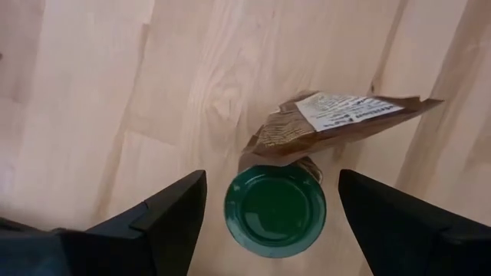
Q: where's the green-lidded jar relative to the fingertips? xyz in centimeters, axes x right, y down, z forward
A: (0.1, 0.5, -0.9)
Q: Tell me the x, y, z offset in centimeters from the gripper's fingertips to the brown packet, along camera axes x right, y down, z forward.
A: (0.7, -2.0, -0.4)
